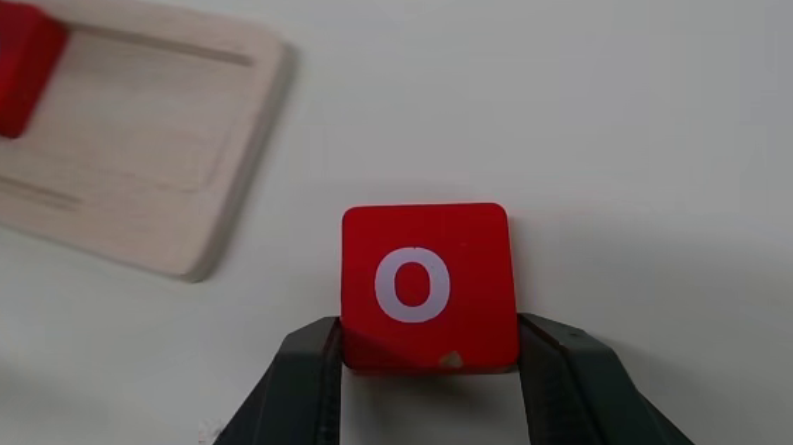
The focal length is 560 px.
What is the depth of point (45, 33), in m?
0.135
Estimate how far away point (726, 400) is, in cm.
10.4
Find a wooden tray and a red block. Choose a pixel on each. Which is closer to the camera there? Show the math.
Wooden tray: pixel (127, 169), depth ≈ 13.0 cm
Red block: pixel (427, 272), depth ≈ 9.9 cm
Depths: 9.9 < 13.0
Closer: red block
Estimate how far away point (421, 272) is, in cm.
9.9
